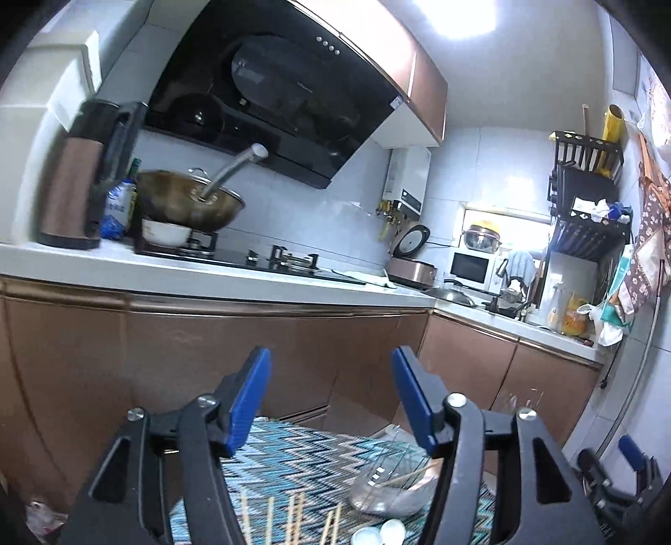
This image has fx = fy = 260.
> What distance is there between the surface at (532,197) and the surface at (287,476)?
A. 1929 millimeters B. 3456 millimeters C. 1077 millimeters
A.
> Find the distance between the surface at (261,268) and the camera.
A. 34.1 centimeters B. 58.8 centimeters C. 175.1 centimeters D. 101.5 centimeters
B.
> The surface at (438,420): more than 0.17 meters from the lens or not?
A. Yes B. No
B.
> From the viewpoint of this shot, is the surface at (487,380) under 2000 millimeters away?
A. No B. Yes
B.
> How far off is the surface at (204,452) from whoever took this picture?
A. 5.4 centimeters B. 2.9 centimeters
A.
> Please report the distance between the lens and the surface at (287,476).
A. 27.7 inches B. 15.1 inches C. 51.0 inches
B.
